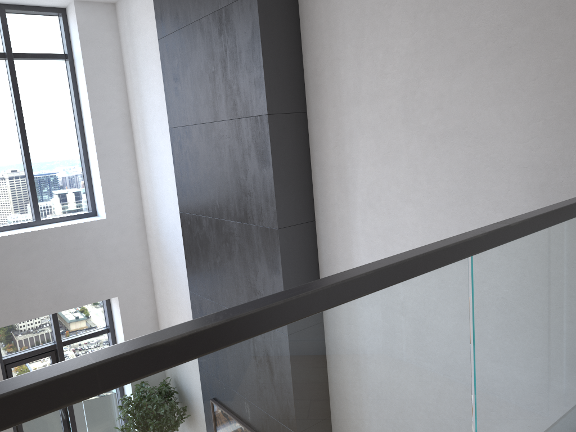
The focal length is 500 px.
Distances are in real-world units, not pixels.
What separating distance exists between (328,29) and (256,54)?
47cm

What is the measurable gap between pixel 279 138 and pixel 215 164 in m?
0.76

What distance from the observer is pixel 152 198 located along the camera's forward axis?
226 inches

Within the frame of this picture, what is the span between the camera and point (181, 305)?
5585 mm

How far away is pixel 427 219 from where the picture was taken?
267 centimetres

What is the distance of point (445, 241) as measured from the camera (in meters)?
1.27

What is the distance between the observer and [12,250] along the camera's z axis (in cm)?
523

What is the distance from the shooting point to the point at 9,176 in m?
5.57

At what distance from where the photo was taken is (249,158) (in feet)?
11.1

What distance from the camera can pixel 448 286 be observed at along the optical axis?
1.28 metres

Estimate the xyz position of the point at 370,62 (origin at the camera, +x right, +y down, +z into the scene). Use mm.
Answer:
(466, -864, 2802)

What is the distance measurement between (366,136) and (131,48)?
3646 millimetres

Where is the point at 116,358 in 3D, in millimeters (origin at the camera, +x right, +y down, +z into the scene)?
(-257, 213, 747)

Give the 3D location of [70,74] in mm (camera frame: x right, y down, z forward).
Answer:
(-2509, -1632, 5756)

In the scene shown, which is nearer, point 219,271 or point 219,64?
point 219,64

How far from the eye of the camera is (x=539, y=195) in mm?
2170

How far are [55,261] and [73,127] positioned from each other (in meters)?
1.61

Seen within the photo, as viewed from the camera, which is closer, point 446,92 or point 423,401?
point 423,401

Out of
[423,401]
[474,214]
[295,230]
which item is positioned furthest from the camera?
[295,230]

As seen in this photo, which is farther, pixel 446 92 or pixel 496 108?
pixel 446 92

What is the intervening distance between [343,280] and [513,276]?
2.33 ft

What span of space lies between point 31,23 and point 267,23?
12.6 ft

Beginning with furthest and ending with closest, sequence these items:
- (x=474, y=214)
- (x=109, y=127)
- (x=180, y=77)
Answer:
(x=109, y=127)
(x=180, y=77)
(x=474, y=214)
